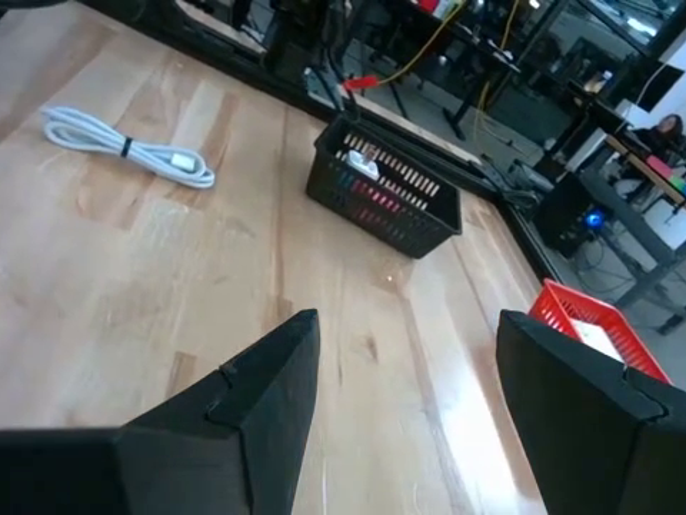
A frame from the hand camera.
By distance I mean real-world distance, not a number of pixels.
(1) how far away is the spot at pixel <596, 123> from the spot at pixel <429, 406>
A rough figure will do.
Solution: roughly 414 cm
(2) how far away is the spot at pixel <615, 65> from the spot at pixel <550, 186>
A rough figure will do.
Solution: roughly 137 cm
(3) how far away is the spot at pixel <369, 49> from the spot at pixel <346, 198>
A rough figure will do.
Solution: roughly 423 cm
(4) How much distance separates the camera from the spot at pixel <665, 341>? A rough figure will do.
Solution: roughly 296 cm
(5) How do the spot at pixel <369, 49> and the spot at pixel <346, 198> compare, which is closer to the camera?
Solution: the spot at pixel <346, 198>
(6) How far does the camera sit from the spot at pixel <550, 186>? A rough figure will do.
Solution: roughly 381 cm
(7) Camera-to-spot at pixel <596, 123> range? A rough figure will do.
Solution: roughly 371 cm
